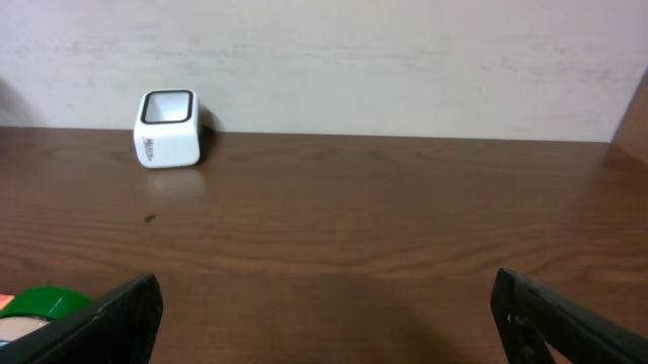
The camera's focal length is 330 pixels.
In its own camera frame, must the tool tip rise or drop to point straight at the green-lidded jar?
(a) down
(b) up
a
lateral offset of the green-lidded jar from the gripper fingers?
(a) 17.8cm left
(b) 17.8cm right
a
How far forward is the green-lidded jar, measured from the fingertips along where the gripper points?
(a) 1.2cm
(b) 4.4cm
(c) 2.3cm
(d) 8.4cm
d
